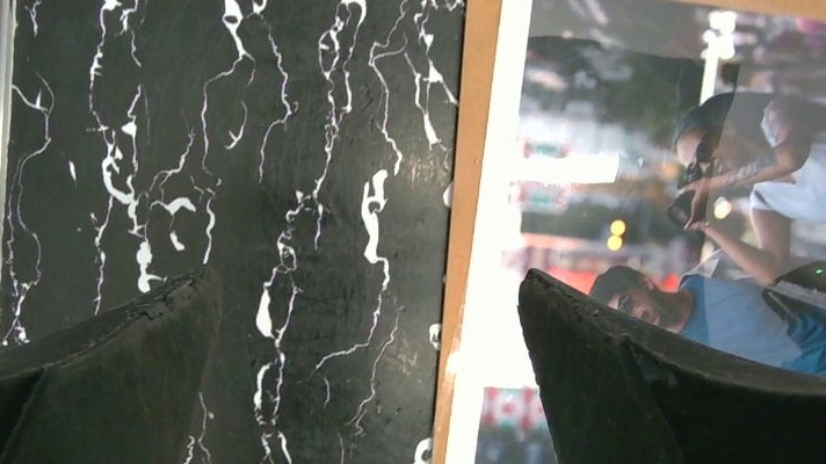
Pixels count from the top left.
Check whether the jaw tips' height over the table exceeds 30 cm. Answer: No.
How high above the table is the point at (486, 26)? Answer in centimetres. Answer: Approximately 0.0 cm.
